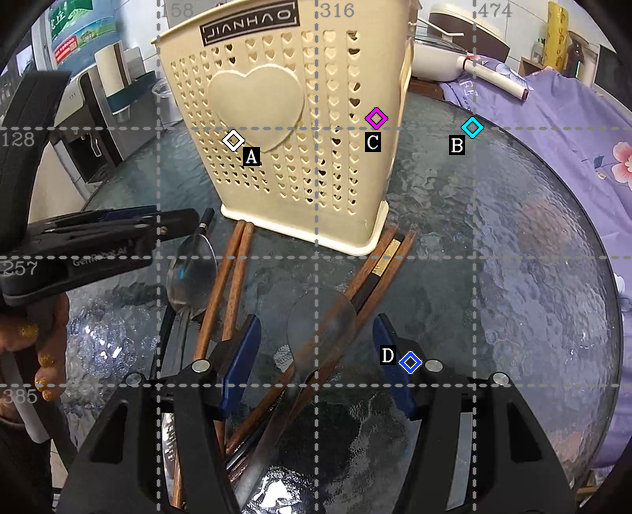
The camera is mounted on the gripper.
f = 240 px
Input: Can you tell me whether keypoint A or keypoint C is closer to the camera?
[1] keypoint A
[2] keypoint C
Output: 2
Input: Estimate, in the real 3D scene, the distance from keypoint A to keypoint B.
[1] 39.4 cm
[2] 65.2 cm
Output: 1
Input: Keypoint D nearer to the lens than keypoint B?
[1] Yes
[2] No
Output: 1
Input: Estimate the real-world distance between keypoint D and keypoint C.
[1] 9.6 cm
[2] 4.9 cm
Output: 1
